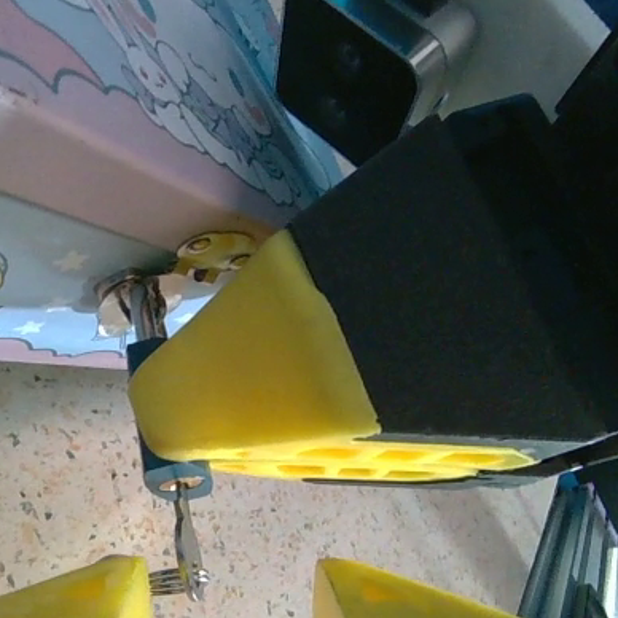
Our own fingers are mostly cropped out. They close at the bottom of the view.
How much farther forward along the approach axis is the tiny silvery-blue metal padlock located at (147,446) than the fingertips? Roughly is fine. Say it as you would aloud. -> twenty-two millimetres
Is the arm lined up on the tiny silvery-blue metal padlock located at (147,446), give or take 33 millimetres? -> yes
